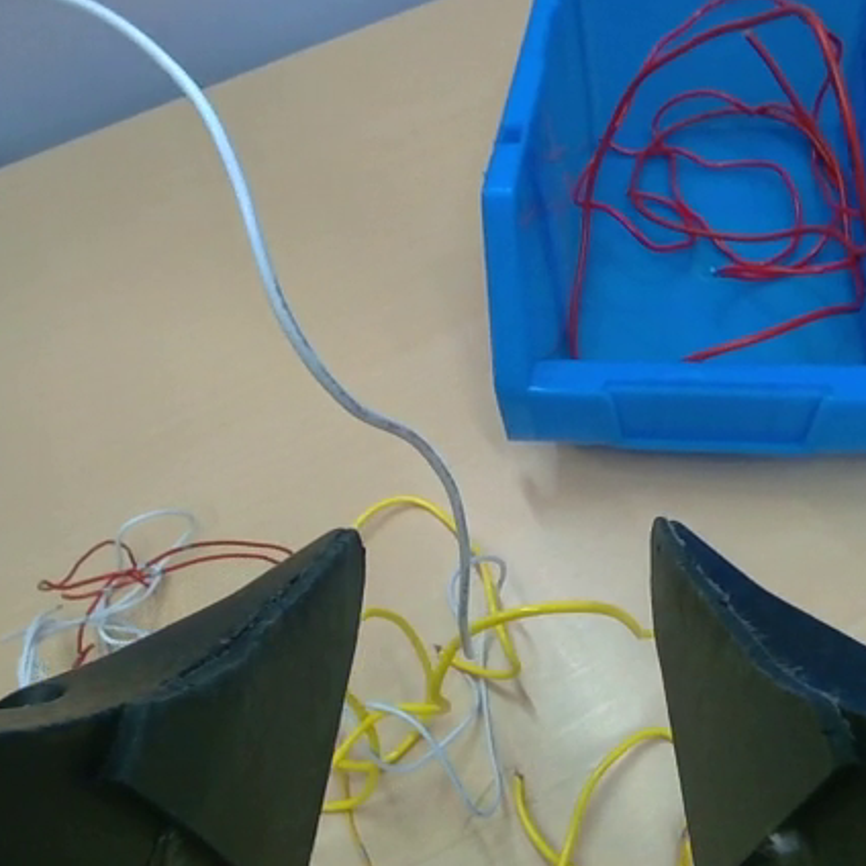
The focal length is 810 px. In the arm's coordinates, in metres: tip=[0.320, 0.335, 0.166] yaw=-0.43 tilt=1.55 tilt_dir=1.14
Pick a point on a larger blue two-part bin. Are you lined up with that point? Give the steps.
Larger blue two-part bin: pixel (858, 382)
Spot straight below the gripper: (570, 773)
Offset right in the picture ≈ 0.103 m
Offset up in the picture ≈ 0.099 m
Picture right, in the arm's axes = (cos(yaw), sin(yaw)) = (cos(-0.43), sin(-0.43)) = (0.909, -0.417)
Picture up, in the arm's axes = (-sin(yaw), cos(yaw)) = (0.417, 0.909)
Move = offset right · picture right + offset up · picture up = 0.103 · (0.909, -0.417) + 0.099 · (0.417, 0.909) = (0.135, 0.047) m
Goal = tip + move = (0.320, 0.335) + (0.135, 0.047) = (0.455, 0.382) m
Length of the move = √(0.135² + 0.047²) = 0.143 m
Lined up (within 0.02 m)? 0.143 ≥ 0.02, so no
